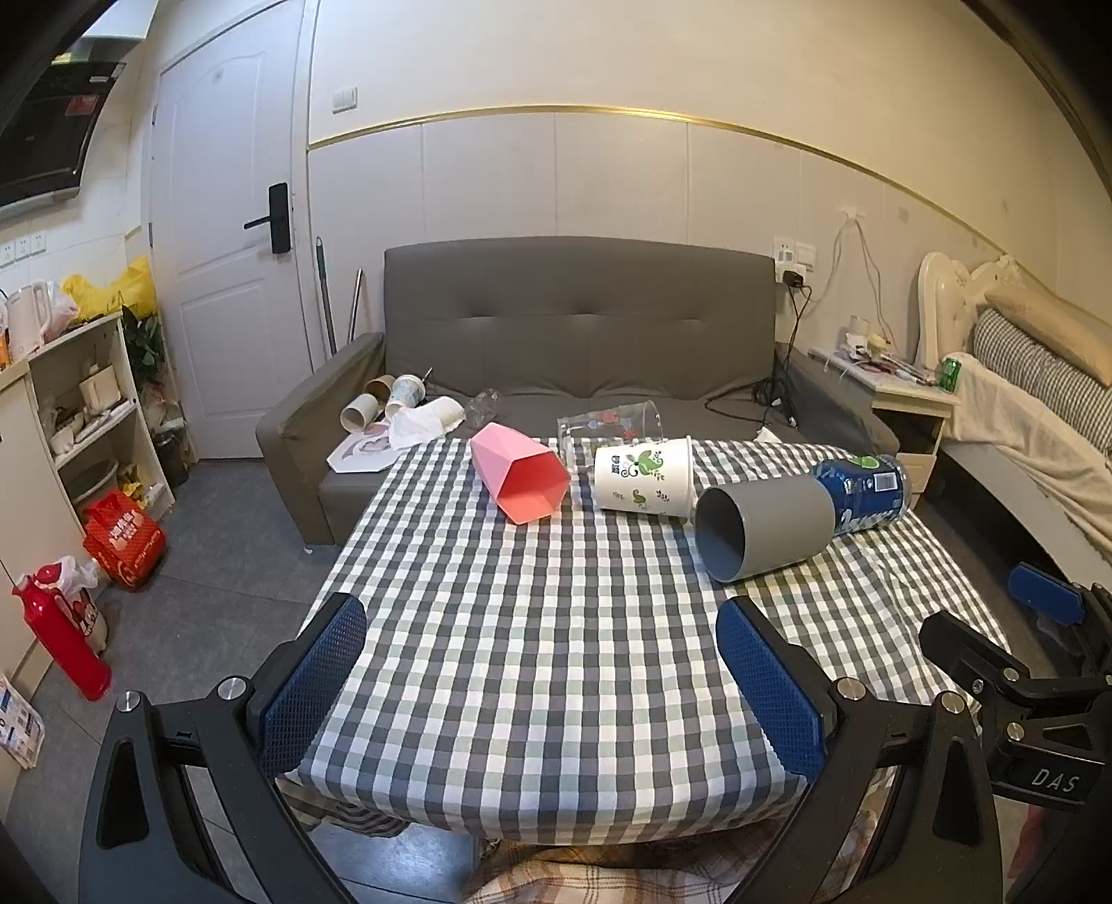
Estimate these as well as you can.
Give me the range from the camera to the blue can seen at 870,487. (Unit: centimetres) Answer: 29.9 cm.
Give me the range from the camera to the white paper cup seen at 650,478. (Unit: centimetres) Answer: 33.6 cm.
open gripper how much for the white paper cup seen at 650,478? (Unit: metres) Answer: 0.057 m.
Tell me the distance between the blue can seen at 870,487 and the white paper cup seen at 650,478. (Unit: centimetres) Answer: 20.9 cm.
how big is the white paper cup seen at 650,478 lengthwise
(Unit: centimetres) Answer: 8.2 cm.
